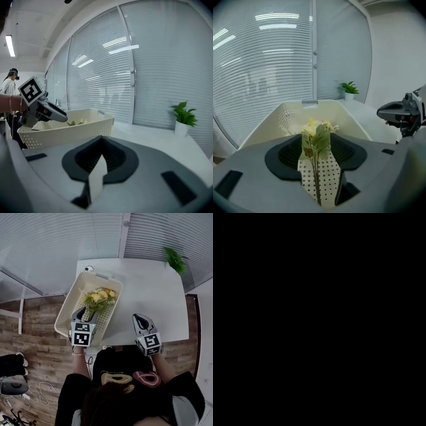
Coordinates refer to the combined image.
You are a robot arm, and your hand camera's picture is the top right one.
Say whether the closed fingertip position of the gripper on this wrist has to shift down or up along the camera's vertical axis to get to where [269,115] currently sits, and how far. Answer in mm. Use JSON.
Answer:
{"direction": "up", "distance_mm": 25}

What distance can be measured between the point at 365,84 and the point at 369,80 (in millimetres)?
146

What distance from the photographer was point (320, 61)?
442 millimetres

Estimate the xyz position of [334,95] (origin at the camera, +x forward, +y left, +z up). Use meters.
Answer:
(0.667, -0.156, 0.120)

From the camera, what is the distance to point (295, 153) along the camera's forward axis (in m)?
0.071

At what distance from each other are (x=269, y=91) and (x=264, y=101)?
0.285 ft

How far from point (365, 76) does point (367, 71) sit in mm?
98

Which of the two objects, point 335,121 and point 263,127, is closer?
point 263,127

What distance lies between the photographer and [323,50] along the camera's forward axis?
41.0 centimetres

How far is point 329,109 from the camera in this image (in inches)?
11.26

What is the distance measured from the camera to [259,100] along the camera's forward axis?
1.120ft

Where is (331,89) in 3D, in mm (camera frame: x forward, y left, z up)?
(621, -126, 172)

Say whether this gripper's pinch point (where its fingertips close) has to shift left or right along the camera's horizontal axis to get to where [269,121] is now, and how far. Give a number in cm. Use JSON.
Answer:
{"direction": "left", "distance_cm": 15.2}

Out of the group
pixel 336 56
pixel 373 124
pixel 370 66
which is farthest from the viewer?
pixel 370 66

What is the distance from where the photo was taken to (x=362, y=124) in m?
0.336

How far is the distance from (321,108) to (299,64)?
358 mm

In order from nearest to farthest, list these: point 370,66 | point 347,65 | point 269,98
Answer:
1. point 269,98
2. point 347,65
3. point 370,66

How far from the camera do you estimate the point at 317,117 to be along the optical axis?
299mm

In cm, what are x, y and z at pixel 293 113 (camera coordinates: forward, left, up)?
(27.4, 11.7, -3.4)

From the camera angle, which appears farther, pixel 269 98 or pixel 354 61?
pixel 354 61

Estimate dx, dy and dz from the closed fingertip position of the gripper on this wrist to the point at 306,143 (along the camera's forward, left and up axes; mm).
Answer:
(15, 31, -31)

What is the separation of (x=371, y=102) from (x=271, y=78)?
1506 millimetres

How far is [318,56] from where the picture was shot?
0.417m

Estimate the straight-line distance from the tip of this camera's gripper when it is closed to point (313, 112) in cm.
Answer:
18.1

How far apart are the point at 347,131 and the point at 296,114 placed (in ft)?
0.725

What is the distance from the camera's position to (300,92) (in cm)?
47.5

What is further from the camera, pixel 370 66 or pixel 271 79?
pixel 370 66
